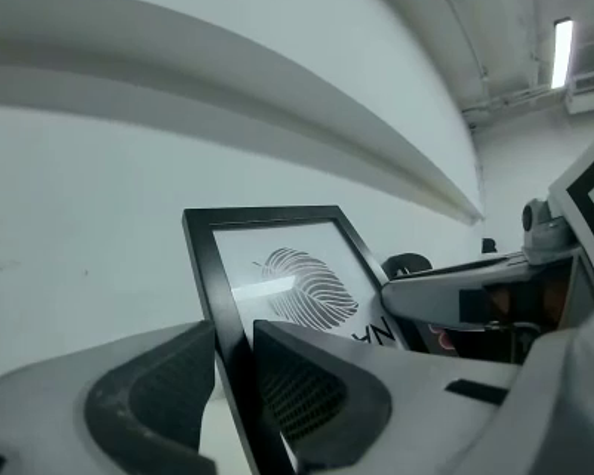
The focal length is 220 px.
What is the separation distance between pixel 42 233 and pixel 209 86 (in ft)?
1.52

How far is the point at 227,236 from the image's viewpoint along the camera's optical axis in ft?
0.45

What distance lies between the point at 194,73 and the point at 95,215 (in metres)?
0.39

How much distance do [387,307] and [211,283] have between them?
13.4cm

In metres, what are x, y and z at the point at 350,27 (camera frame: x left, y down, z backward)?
(-0.268, -0.805, -0.690)

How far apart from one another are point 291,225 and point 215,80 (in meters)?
0.49

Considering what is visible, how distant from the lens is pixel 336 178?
727mm

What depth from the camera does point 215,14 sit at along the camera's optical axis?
29.6 cm

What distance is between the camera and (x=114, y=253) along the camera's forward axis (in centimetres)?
28.8

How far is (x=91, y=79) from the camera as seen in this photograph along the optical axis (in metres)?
0.23

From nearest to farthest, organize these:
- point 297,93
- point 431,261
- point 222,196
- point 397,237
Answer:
point 222,196 → point 297,93 → point 397,237 → point 431,261

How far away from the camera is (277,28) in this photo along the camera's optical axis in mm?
408

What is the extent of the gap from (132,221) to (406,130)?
3.260 ft

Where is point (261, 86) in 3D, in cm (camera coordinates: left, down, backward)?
(7.2, -38.4, -49.3)

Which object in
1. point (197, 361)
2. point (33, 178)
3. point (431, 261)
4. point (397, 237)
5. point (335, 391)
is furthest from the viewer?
point (431, 261)

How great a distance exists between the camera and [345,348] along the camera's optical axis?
0.287ft

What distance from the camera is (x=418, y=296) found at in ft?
0.54

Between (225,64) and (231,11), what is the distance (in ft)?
0.40

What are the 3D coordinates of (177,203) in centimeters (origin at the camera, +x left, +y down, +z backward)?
(21.9, -6.1, -36.9)

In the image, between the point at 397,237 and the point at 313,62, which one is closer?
the point at 313,62

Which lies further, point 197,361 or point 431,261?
point 431,261

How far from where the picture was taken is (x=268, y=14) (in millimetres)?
396
